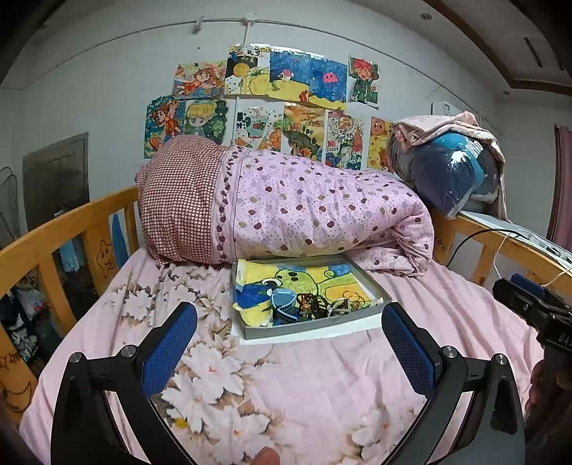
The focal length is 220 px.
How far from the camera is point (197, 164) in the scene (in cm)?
58.5

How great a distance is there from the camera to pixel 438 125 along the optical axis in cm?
56.5

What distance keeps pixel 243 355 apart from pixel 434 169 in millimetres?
757

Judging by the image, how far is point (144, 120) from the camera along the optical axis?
0.92m

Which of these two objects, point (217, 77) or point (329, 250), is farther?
point (217, 77)

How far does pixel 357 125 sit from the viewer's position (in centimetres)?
121.6

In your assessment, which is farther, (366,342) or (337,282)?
(337,282)

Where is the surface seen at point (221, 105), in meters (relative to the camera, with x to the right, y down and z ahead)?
(-0.367, -0.752, 1.010)

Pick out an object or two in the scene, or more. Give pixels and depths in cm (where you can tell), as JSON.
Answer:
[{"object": "bed", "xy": [322, 393], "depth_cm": 27.2}, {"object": "jewelry", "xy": [322, 304]}, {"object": "rolled quilt", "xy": [286, 207], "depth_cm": 56.9}, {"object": "shallow grey tray", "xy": [307, 327], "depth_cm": 40.7}]

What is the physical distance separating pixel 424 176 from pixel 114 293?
953 mm

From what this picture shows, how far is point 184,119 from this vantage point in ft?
3.24

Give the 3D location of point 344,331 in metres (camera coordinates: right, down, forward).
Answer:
(0.116, 0.184, 0.415)

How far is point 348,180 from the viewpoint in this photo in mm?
668

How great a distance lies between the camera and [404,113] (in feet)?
4.08

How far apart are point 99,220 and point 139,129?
0.88m

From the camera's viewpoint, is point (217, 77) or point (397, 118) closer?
point (217, 77)

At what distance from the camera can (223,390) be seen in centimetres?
26.3

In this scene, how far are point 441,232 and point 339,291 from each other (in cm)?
47.2
